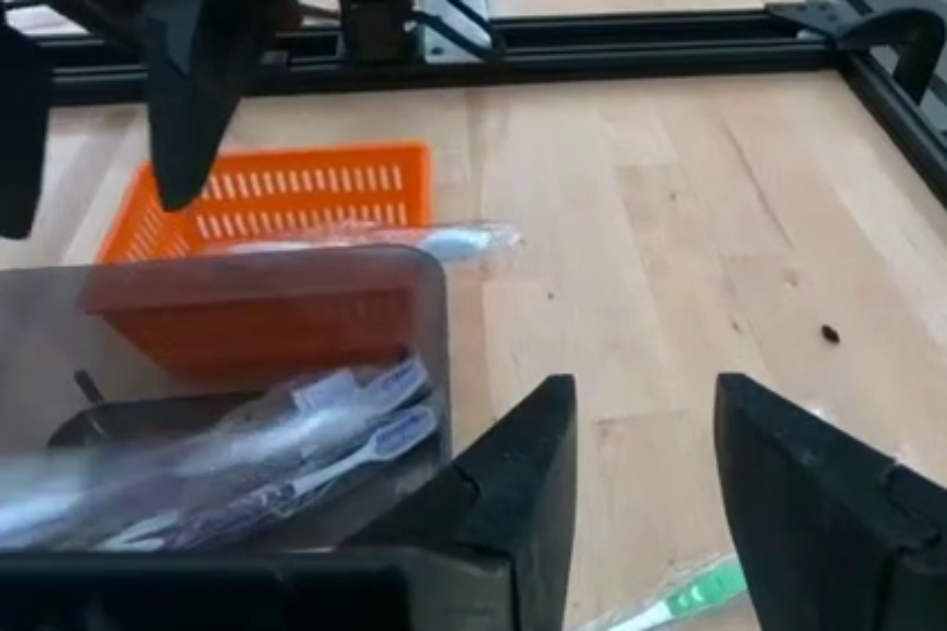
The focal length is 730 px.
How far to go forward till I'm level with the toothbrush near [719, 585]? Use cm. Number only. 12.4
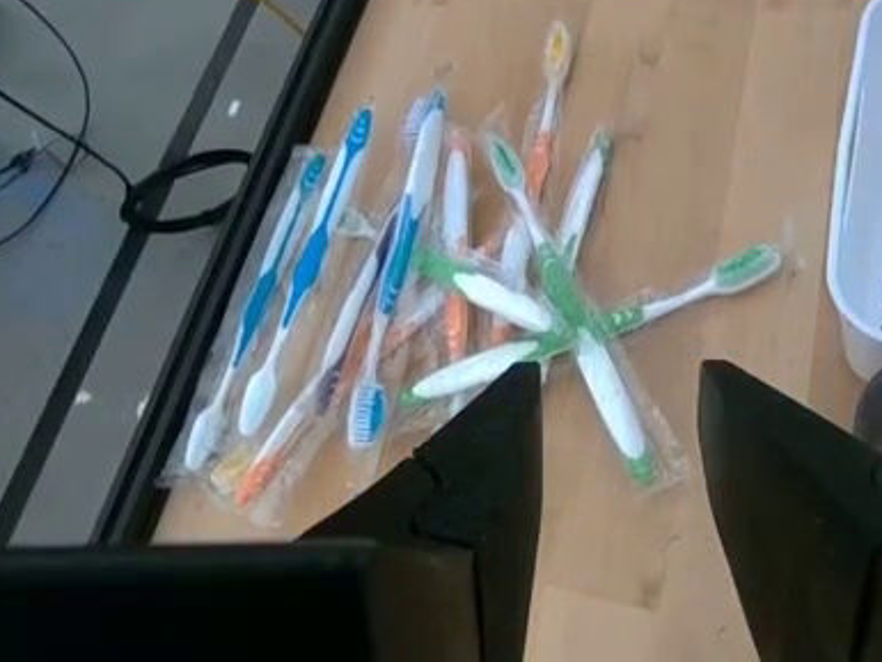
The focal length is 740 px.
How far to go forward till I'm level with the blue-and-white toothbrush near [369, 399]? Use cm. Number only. 19.8
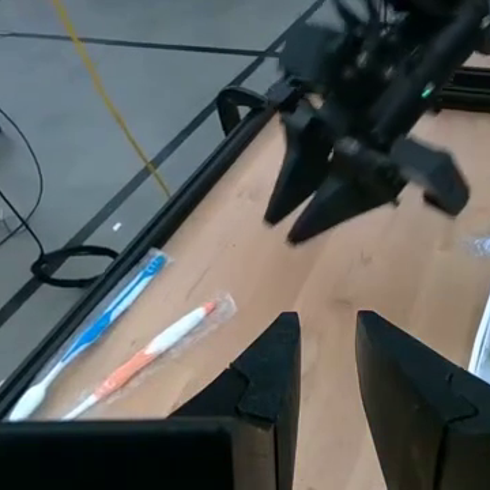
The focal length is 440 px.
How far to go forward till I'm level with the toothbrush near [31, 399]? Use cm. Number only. 18.0
